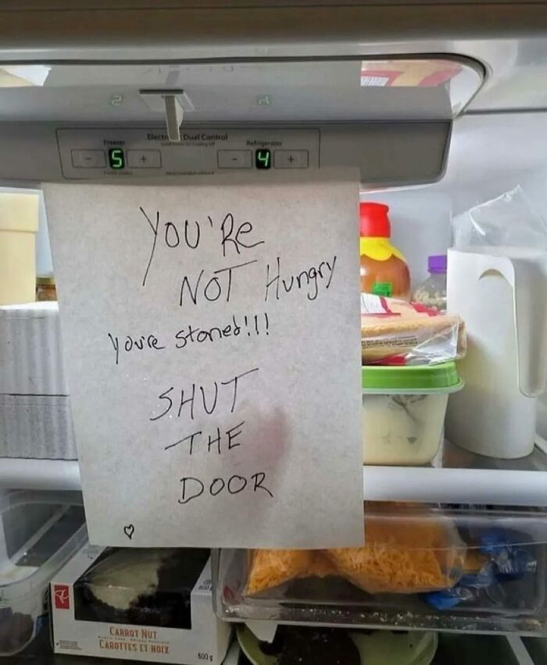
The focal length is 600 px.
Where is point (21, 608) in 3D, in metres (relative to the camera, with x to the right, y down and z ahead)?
(-0.30, 0.33, 0.71)

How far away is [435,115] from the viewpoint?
1.76 ft

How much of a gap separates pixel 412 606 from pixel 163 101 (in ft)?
1.83

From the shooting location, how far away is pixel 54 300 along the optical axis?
2.59ft

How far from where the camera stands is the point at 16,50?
0.39 metres

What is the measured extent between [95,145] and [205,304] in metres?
0.18

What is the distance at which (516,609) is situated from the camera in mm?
635

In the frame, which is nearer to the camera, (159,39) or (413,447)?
(159,39)

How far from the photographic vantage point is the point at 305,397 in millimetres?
531

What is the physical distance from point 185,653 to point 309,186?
1.69 feet

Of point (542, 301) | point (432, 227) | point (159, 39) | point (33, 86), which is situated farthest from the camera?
point (432, 227)

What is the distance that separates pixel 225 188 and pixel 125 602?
1.56 feet

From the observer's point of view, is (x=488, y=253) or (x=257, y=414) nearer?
(x=257, y=414)

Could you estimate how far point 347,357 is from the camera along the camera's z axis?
1.72 feet

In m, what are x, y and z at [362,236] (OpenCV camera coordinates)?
(0.13, -0.14, 0.87)

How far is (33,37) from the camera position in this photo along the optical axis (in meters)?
0.38

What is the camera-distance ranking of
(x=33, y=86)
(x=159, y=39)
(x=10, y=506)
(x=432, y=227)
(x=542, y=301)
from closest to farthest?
(x=159, y=39) → (x=33, y=86) → (x=542, y=301) → (x=10, y=506) → (x=432, y=227)

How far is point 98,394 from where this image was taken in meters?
0.54

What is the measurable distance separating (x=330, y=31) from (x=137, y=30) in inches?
4.7

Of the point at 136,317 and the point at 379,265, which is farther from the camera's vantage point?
the point at 379,265

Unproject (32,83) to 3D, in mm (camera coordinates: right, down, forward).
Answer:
(-184, -190, 458)

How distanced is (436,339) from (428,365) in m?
0.03

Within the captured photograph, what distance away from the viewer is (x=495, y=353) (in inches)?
25.4
